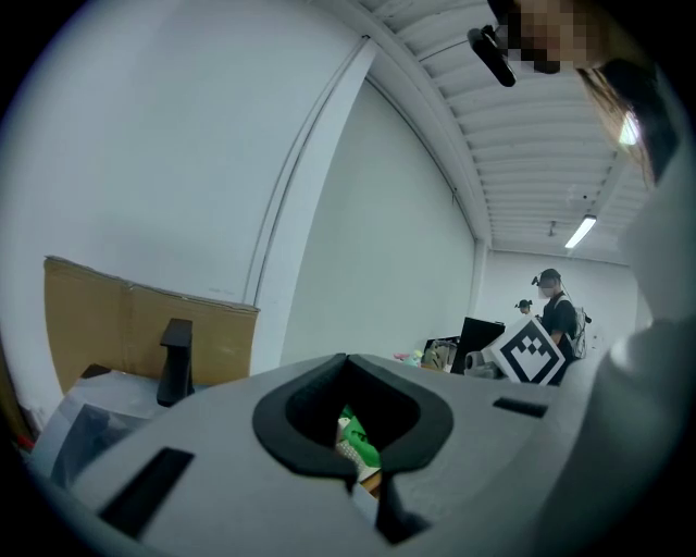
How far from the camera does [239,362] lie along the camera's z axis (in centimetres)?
34.4

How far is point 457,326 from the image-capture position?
102.53 inches

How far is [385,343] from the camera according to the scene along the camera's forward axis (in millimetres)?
1133

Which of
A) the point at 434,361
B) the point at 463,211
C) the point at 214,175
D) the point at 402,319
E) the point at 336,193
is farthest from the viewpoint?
the point at 463,211

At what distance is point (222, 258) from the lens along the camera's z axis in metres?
0.343

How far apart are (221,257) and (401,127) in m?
1.575

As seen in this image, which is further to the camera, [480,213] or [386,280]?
[480,213]

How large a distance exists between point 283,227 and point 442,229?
69.81 inches

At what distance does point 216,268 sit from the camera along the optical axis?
0.336 m

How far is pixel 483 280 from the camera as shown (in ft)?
10.110

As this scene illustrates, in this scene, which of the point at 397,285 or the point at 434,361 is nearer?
the point at 397,285

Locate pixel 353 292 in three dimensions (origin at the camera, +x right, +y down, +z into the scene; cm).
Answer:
(3.5, 9.2, 87.5)

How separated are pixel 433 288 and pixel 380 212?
1092 mm

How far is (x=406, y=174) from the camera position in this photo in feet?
3.634

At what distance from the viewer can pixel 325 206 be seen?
2.336 ft

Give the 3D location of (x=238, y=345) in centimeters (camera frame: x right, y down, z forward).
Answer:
(-26.8, 17.4, 34.4)

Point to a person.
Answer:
(558,314)

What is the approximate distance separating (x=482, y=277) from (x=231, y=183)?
164.14 inches
